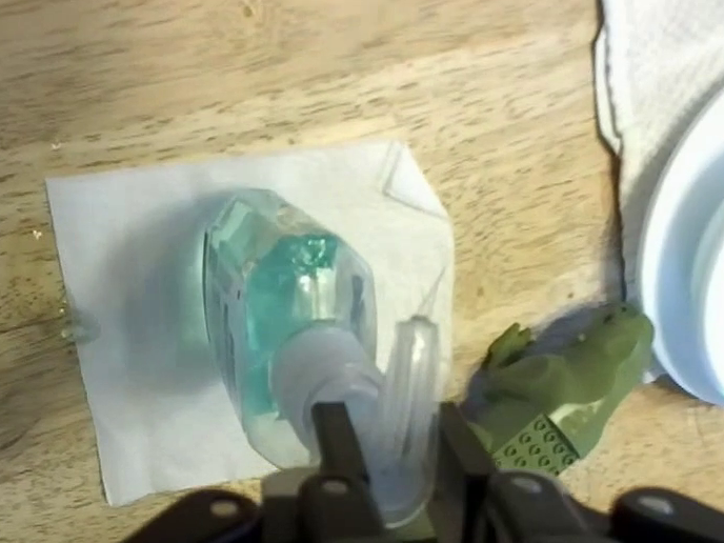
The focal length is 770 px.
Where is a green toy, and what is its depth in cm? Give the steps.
Position in the image: (554, 394)
Edges: (496, 339), (611, 416)
Apparent size = sqrt((611 - 496)^2 + (416 - 339)^2) = 138 px
Real size: about 6.1 cm
Depth = focal length * real size / apparent size = 770 * 6.1 / 138 = 34.0 cm
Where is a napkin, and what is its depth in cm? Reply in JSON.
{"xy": [128, 213], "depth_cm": 30.3}
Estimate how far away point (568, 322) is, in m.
0.367
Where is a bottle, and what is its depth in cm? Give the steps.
Position in the image: (287, 281)
Edges: (247, 436), (375, 300)
Apparent size = sqrt((375 - 247)^2 + (436 - 300)^2) = 187 px
Real size: about 5.1 cm
Depth = focal length * real size / apparent size = 770 * 5.1 / 187 = 21.0 cm
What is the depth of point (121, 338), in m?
0.320
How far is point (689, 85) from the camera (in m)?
0.333
